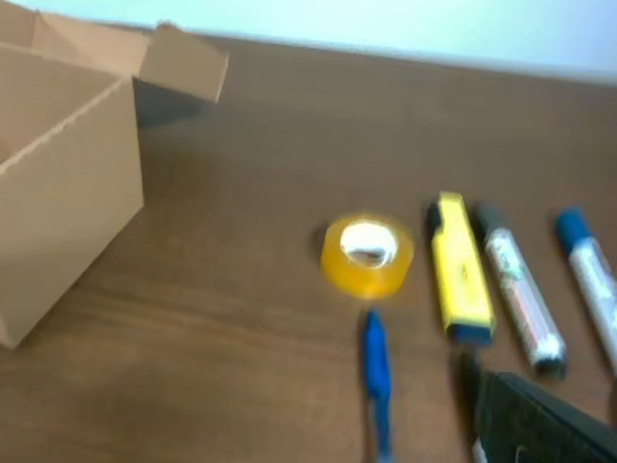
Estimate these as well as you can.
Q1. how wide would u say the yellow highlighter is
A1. Width-wise, the yellow highlighter comes in at 28 mm.

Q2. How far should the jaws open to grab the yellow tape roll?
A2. The true width of the yellow tape roll is 53 mm.

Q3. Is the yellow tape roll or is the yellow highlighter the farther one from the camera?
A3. Of the yellow tape roll and the yellow highlighter, the one with the larger depth is the yellow tape roll.

